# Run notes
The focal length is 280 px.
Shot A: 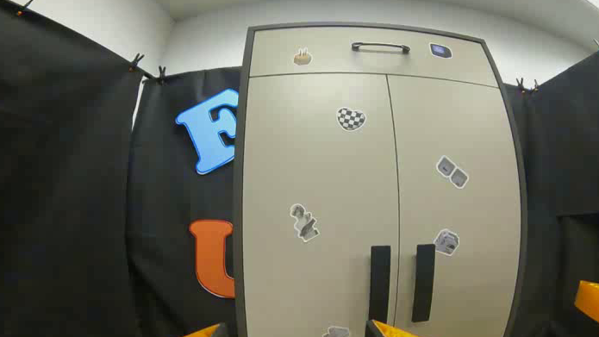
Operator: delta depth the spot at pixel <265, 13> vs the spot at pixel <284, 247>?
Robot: The depth of the spot at pixel <265, 13> minus the depth of the spot at pixel <284, 247> comes out to 125.5cm.
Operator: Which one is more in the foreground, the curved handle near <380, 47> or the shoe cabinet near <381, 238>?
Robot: Out of the curved handle near <380, 47> and the shoe cabinet near <381, 238>, closest to the camera is the shoe cabinet.
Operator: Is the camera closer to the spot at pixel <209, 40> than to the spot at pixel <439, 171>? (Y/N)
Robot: N.
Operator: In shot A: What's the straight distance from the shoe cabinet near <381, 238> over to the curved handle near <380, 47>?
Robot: The estimated distance from the curved handle near <380, 47> to the shoe cabinet near <381, 238> is 42.6cm.
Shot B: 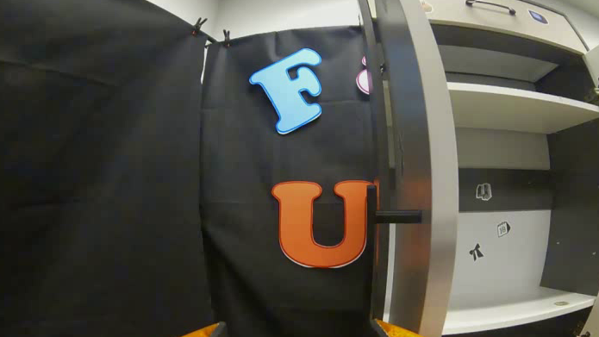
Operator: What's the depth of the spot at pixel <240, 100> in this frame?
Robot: The range from the camera to the spot at pixel <240, 100> is 95.5cm.
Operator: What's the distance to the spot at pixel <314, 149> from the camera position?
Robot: The distance between the lens and the spot at pixel <314, 149> is 87.1cm.
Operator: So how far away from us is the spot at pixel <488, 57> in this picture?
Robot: The estimated depth of the spot at pixel <488, 57> from the camera is 45.4cm.
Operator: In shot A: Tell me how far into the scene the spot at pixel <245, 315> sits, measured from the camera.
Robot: The distance between the lens and the spot at pixel <245, 315> is 40.3cm.
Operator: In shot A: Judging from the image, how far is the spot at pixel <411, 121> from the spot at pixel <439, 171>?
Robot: A straight line from the spot at pixel <411, 121> to the spot at pixel <439, 171> would be 11.2cm long.
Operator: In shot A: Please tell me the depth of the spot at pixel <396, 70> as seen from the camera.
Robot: In camera coordinates, the spot at pixel <396, 70> has a depth of 49.0cm.
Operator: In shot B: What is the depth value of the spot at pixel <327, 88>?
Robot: The range from the camera to the spot at pixel <327, 88> is 89.8cm.
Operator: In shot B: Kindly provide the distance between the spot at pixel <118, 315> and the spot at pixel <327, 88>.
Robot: As the crow flies, the spot at pixel <118, 315> to the spot at pixel <327, 88> is 102.8cm.
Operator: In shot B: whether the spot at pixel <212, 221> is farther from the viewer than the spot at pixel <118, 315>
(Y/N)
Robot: Y.
